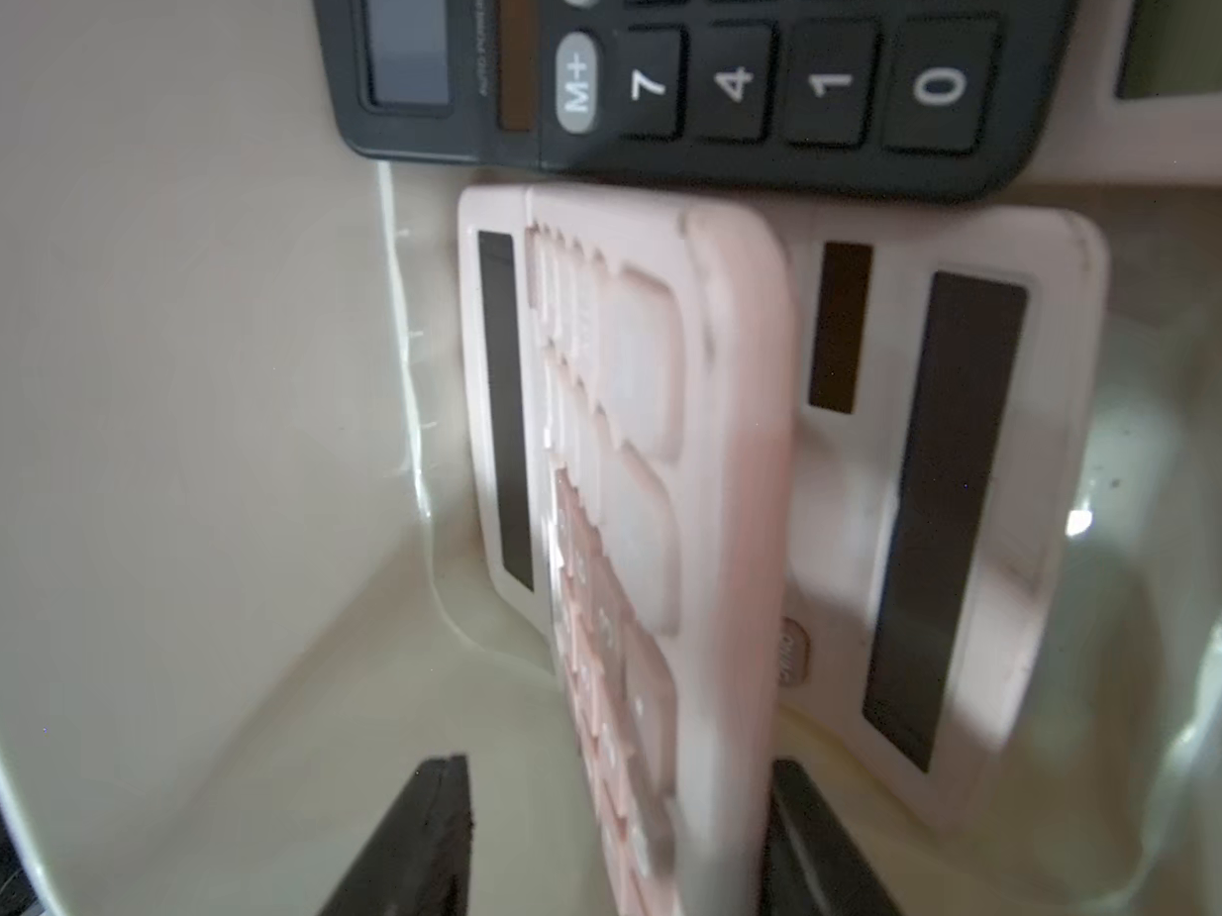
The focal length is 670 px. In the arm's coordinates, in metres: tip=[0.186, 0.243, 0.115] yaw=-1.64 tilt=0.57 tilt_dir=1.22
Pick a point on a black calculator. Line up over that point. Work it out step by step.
Black calculator: at (731, 1)
Where the gripper would land: (770, 596)
Offset right in the picture ≈ -0.013 m
Offset up in the picture ≈ 0.106 m
Picture right, in the arm's axes = (cos(yaw), sin(yaw)) = (cos(-1.64), sin(-1.64)) = (-0.069, -0.998)
Picture up, in the arm's axes = (-sin(yaw), cos(yaw)) = (0.998, -0.069)
Move = offset right · picture right + offset up · picture up = -0.013 · (-0.069, -0.998) + 0.106 · (0.998, -0.069) = (0.107, 0.006) m
New position = tip + move = (0.186, 0.243) + (0.107, 0.006) = (0.293, 0.249) m
Length of the move = √(0.107² + 0.006²) = 0.107 m
Lined up before the move (within 0.02 m)? 0.107 ≥ 0.02, so no
